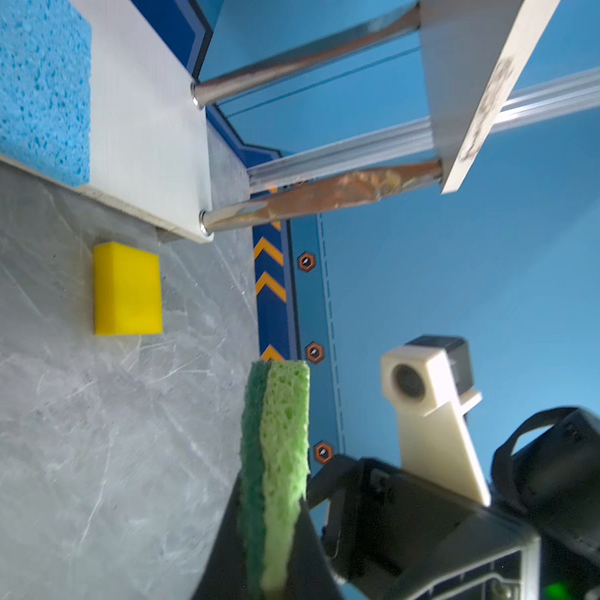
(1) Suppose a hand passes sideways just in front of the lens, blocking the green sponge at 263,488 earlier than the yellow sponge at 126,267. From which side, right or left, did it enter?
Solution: Right
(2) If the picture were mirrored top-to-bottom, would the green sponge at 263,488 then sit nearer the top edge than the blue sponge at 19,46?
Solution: Yes
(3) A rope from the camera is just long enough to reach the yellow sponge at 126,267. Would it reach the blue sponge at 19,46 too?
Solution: Yes
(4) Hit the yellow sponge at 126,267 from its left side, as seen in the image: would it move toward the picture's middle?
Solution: Yes
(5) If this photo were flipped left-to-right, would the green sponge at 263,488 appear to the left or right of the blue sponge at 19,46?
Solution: Left
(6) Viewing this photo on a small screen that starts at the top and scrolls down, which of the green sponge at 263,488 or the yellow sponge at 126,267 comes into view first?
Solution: The yellow sponge
